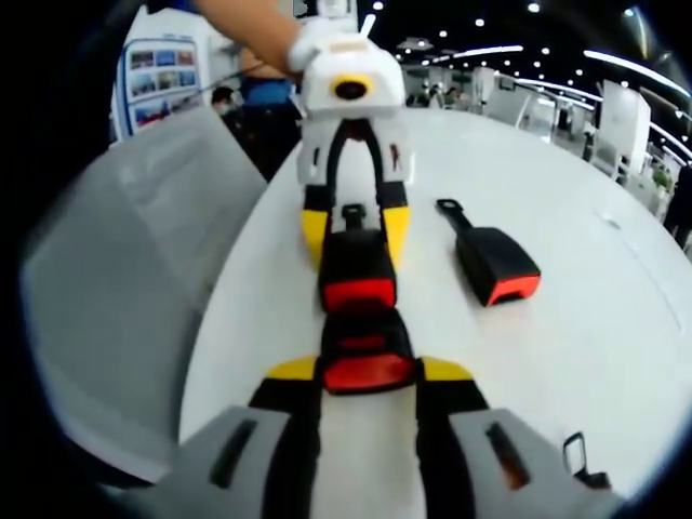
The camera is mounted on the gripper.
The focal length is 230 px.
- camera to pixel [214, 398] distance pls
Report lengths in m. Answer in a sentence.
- Looking through the camera, pixel [214, 398] is about 0.110 m away.
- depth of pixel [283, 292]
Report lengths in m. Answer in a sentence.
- Along the camera's viewing axis, pixel [283, 292] is 0.177 m out.
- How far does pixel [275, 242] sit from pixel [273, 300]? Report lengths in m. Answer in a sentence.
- The distance of pixel [273, 300] from pixel [275, 242] is about 0.079 m.
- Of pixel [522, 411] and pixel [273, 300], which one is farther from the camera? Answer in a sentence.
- Out of pixel [273, 300] and pixel [522, 411], the one further from the camera is pixel [273, 300].
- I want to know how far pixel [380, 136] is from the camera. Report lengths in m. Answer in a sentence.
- Relative to the camera, pixel [380, 136] sits at a depth of 0.168 m.
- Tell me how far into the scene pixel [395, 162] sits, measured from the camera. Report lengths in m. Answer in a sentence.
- In this image, the depth of pixel [395, 162] is roughly 0.173 m.
